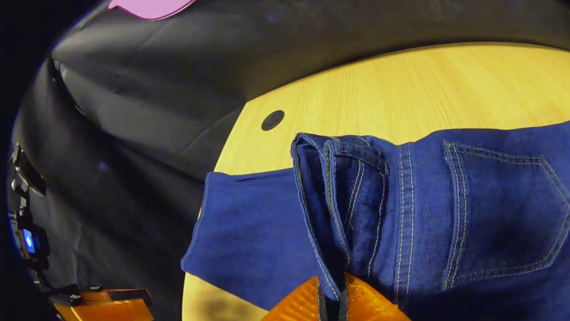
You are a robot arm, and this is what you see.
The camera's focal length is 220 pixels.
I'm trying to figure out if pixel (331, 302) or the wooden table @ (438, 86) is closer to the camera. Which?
pixel (331, 302)
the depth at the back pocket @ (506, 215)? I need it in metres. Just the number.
0.100
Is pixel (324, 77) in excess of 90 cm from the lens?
no
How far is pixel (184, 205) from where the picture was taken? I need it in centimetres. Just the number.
67.8
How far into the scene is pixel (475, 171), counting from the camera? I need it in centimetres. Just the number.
13.3
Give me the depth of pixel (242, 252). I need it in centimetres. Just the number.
24.9
